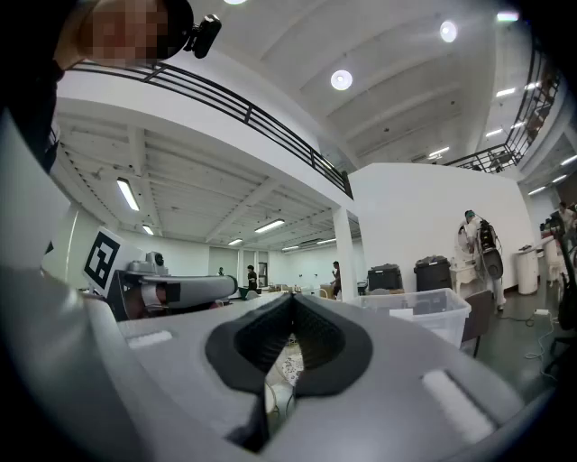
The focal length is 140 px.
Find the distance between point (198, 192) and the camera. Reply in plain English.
It's 2.29 metres away.
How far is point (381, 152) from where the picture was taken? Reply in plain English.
I'd estimate 5.54 metres.
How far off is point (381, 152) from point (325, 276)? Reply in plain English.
That's roughly 6.71 metres.
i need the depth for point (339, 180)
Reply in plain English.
Estimated at 3.62 metres.
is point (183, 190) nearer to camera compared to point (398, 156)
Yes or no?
yes
